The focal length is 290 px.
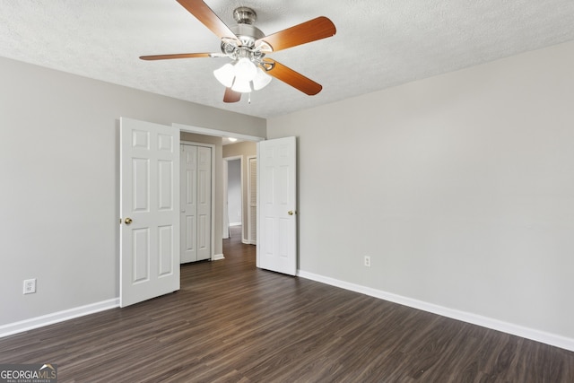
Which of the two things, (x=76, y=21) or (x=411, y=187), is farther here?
(x=411, y=187)

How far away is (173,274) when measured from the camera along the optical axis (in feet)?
11.7

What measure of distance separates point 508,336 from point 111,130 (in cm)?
434

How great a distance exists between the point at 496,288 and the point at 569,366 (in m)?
0.69

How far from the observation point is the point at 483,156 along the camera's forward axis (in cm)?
273

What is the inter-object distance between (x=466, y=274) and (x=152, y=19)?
11.3ft

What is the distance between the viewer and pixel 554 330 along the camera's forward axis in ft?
7.84

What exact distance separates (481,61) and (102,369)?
13.2ft

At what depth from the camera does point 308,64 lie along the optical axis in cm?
271

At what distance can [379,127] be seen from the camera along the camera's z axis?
3.48 m

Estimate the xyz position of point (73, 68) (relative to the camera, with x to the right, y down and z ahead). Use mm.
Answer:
(-2050, -1183, 2789)

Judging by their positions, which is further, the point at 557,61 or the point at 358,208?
the point at 358,208

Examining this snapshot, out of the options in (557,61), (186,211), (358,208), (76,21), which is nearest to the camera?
(76,21)

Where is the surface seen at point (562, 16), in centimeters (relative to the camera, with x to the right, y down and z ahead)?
(190, -120, 199)

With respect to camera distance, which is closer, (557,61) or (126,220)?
(557,61)

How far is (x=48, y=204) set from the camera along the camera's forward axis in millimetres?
2775

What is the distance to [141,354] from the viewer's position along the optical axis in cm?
226

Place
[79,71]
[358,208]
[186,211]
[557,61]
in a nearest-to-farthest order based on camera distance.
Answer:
[557,61]
[79,71]
[358,208]
[186,211]

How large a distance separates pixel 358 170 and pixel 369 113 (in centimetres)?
72

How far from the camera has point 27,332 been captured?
2596 millimetres

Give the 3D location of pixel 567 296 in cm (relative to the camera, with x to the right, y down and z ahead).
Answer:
(226, 85, 234)

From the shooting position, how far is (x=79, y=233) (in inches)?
116

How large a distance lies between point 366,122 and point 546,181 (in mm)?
1841
